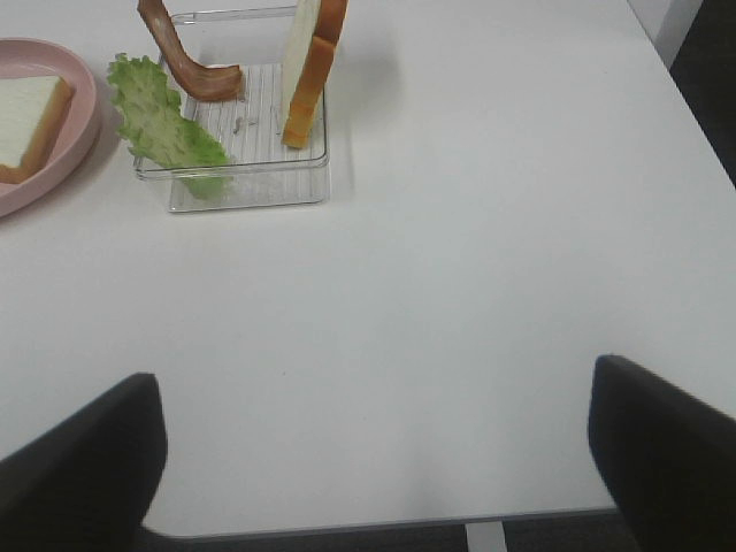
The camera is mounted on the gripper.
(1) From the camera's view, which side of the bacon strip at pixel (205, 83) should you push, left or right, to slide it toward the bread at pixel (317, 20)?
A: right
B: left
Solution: B: left
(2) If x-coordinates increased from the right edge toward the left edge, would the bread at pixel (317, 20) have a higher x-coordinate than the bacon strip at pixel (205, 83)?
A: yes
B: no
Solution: B: no
